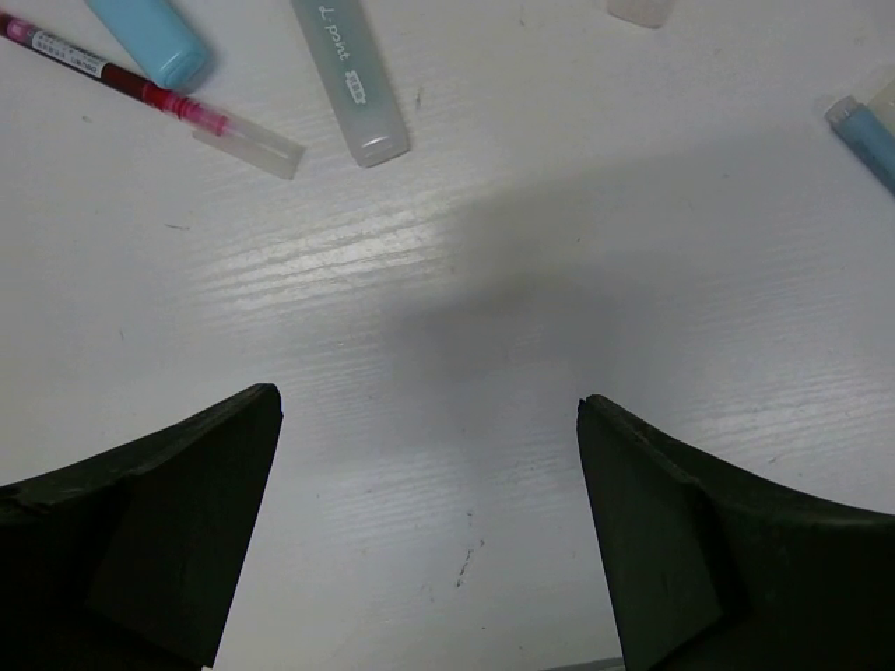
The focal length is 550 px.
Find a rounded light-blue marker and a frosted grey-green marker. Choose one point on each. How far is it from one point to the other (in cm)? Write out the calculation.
Rounded light-blue marker: at (169, 52), depth ~ 20.6 cm
Frosted grey-green marker: at (333, 24), depth ~ 21.7 cm
Difference in the image plane ~ 6.2 cm
Depth difference = 21.7 - 20.6 = 1.1 cm
Distance = sqrt(difference in the image plane**2 + depth difference**2) = sqrt(6.2**2 + 1.1**2) = 6.3 cm
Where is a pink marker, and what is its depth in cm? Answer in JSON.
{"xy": [225, 132], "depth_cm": 22.6}
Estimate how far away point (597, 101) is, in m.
0.220
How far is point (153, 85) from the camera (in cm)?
21.7
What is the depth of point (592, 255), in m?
0.231
